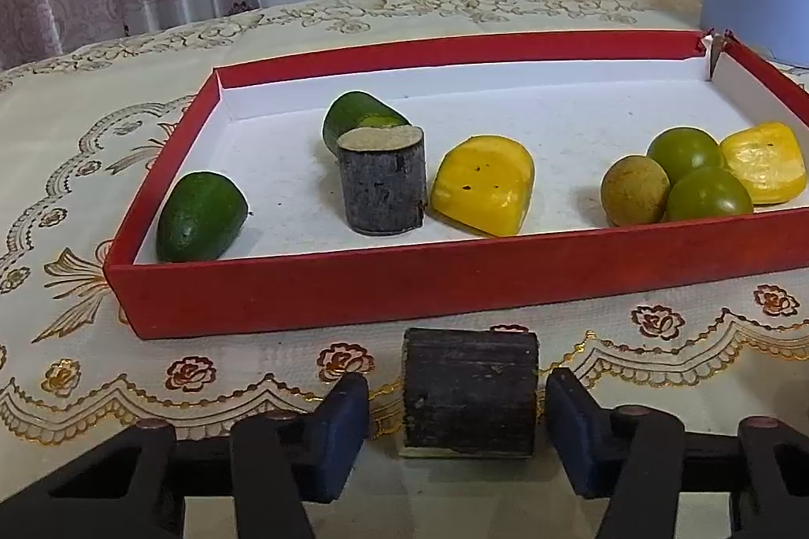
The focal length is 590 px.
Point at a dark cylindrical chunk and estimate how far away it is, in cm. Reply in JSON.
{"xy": [381, 160], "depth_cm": 21.8}
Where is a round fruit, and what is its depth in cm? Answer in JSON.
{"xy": [634, 186], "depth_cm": 22.0}
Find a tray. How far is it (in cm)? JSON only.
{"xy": [586, 100], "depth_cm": 33.3}
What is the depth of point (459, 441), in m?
0.140
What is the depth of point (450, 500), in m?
0.144
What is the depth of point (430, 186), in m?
0.262
